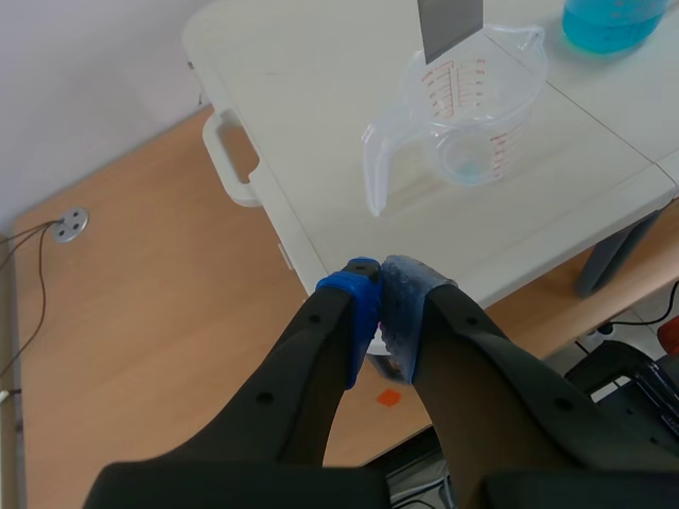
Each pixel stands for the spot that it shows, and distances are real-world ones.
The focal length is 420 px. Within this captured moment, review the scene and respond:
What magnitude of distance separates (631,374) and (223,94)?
0.51 meters

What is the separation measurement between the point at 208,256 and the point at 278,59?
0.31 m

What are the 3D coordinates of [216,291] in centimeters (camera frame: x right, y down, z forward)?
(-18.4, 4.2, 60.9)

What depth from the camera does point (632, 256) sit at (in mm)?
482

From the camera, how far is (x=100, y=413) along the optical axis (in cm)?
56.7

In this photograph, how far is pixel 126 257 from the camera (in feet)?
2.23

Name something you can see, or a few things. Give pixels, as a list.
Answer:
- empty clear beaker (467, 118)

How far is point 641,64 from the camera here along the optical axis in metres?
0.35

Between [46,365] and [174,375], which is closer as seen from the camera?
[174,375]

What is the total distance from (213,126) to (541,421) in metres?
0.46

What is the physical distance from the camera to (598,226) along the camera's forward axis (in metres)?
0.30

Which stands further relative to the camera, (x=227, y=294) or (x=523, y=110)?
(x=227, y=294)

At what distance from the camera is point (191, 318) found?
599 mm

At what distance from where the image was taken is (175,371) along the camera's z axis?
22.40 inches

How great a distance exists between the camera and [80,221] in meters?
0.75

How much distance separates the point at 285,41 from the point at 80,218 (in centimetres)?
52.1

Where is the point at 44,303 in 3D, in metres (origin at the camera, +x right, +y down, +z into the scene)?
(-0.493, 0.068, 0.680)

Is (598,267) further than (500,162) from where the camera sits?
Yes
